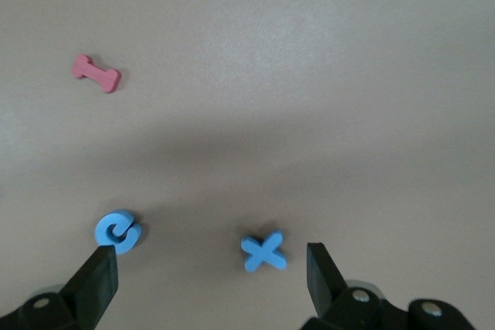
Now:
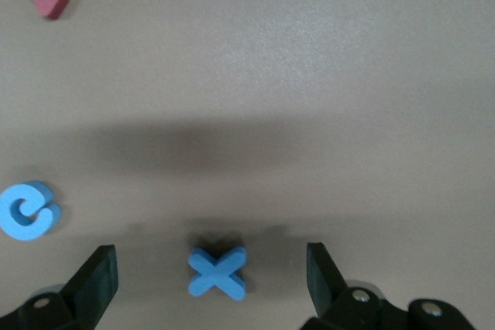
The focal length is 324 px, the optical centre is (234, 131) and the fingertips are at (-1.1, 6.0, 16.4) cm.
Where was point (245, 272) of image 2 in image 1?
[283, 247]
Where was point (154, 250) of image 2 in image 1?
[214, 243]
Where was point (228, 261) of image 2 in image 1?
[270, 242]
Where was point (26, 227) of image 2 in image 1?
[119, 244]
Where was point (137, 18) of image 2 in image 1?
[171, 79]
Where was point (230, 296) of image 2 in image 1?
[276, 267]
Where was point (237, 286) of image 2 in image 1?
[279, 258]
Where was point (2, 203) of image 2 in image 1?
[100, 229]
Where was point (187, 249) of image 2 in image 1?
[238, 238]
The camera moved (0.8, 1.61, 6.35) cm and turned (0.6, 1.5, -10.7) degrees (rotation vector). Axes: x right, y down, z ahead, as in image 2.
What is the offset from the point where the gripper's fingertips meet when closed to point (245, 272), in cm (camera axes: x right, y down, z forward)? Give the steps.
Same point in image 1: (283, 247)
Lens distortion: small
Without the rotation = (283, 247) rotated by (-0.6, -1.5, 10.7) degrees = (252, 257)
Disparity in y = 257 - 272 = -15 px
Pixels from centre = 257 - 131 = 126 px
Depth = (focal length × move down - pixels from centre × move ahead) / disparity = (324 × 1.61 - 126 × 6.35) / (-15) = (521.64 - 800.1) / (-15) = -278.46 / (-15) = 18.6 cm
Right of the camera = (x - centre x) × depth / focal length = (245 - 234) × 18.6 / 324 = 0.6 cm
Down from the camera = (y - centre y) × depth / focal length = (272 - 131) × 18.6 / 324 = 8.1 cm
From the fingertips = (right, down, depth) - fingertips = (0.6, 8.1, 18.6) - (-1.1, 6.0, 16.4) = (1.7, 2.1, 2.2) cm
Would closing now pinch that exact spot? no
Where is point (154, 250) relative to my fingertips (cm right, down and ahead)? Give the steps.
Same point in image 1: (214, 243)
Lens distortion: small
Without the rotation = (214, 243) rotated by (-0.6, -1.5, 10.7) degrees = (185, 241)
Disparity in x = 185 - 154 = 31 px
Pixels from centre = 185 - 234 = -49 px
Depth = (focal length × move right - pixels from centre × move ahead) / disparity = (324 × 0.8 - (-49) × 6.35) / 31 = (259.2 - (-311.15)) / 31 = 570.35 / 31 = 18.4 cm
Right of the camera = (x - centre x) × depth / focal length = (154 - 234) × 18.4 / 324 = -4.5 cm
Down from the camera = (y - centre y) × depth / focal length = (250 - 131) × 18.4 / 324 = 6.8 cm
From the fingertips = (right, down, depth) - fingertips = (-4.5, 6.8, 18.4) - (-1.1, 6.0, 16.4) = (-3.4, 0.8, 2.0) cm
Would closing now pinch that exact spot? no
